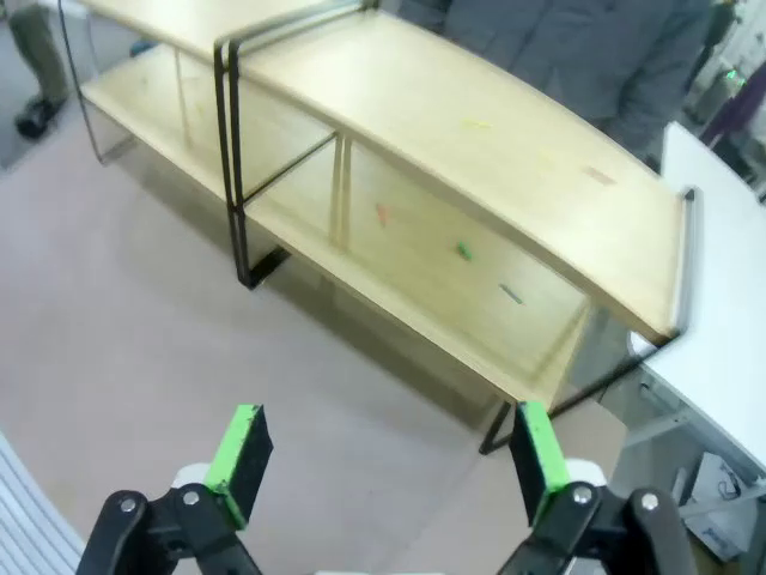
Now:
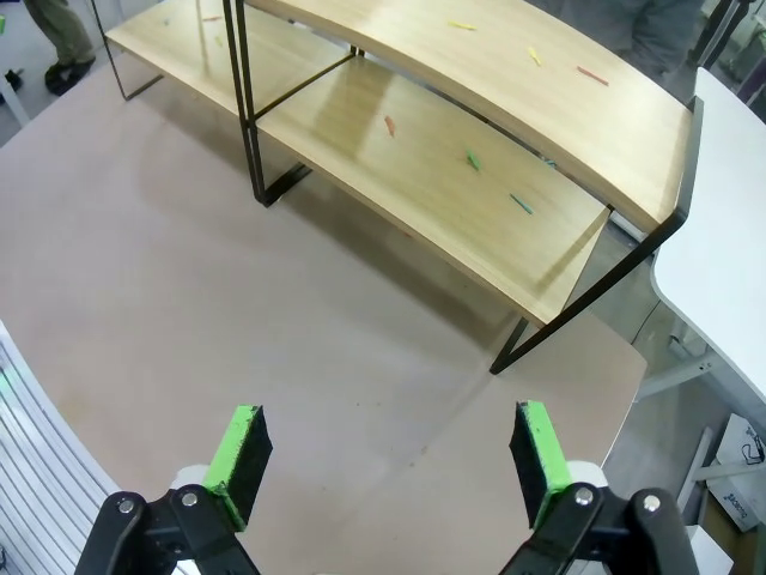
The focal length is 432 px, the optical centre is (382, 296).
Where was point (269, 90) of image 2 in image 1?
[255, 169]
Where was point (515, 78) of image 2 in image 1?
[524, 186]
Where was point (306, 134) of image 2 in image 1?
[295, 222]
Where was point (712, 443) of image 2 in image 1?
[687, 483]
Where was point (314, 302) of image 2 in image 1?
[302, 390]
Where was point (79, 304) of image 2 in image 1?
[58, 385]
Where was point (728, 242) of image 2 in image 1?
[701, 299]
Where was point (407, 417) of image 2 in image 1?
[400, 502]
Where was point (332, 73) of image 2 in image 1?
[318, 153]
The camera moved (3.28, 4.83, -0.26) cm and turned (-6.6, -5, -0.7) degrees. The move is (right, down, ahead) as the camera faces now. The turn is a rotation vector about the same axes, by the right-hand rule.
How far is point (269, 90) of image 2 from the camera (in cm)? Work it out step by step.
In image 1: (255, 169)
Lens distortion: too large to triangulate
Depth by eye: about 49.6 cm
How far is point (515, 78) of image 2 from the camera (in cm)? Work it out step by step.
In image 1: (524, 186)
Lens distortion: too large to triangulate
Depth by eye: about 27.9 cm
